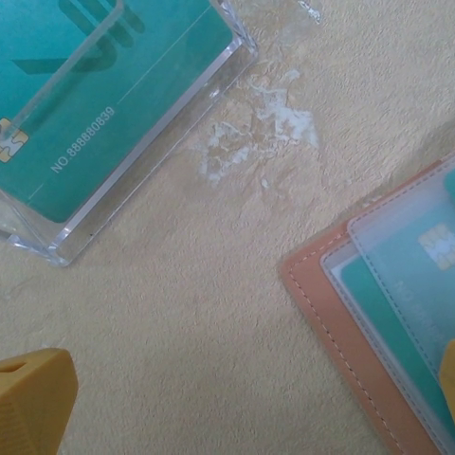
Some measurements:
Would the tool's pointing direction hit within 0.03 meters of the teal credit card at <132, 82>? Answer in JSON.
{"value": false}
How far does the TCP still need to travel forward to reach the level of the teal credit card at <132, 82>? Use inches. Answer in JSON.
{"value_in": 2.1}
